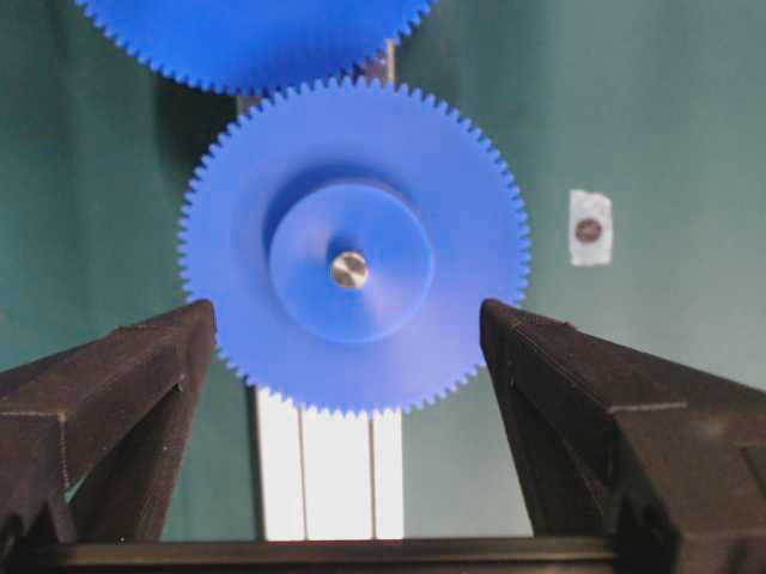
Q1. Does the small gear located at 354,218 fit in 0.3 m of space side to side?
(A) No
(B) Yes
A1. B

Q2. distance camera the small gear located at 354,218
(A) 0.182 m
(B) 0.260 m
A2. B

